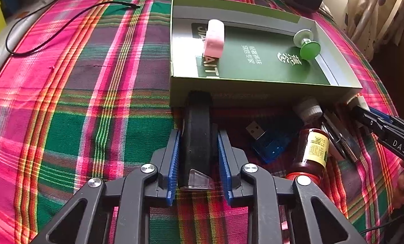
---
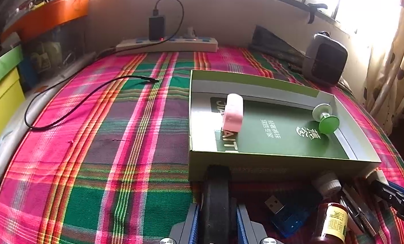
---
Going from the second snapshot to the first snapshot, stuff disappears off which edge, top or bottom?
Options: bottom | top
top
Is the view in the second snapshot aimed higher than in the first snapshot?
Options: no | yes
yes
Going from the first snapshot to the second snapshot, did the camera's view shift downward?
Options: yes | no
no
